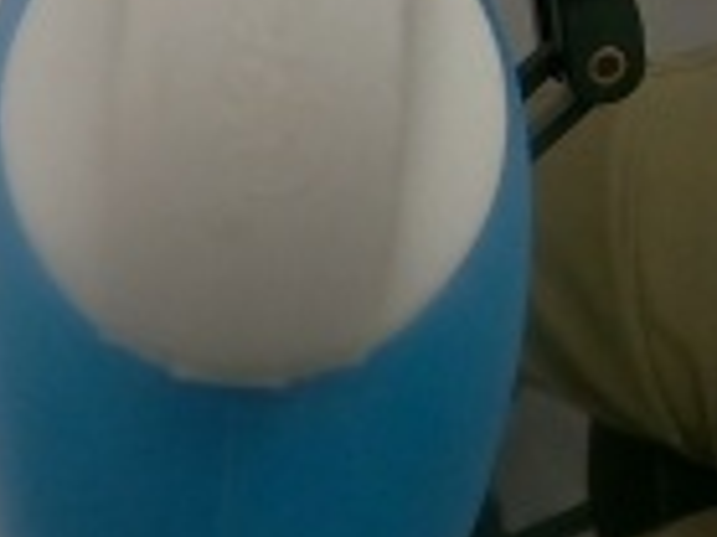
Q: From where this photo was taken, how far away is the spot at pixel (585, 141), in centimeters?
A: 53.3 centimeters
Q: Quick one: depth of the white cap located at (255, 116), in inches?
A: 2.9 inches
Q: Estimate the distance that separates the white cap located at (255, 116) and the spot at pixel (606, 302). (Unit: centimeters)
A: 46.5 centimeters
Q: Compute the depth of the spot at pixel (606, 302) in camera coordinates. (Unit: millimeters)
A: 524 millimeters
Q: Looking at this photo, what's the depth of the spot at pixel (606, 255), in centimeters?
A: 52.1 centimeters
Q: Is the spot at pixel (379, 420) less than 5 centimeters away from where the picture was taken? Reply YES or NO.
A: NO
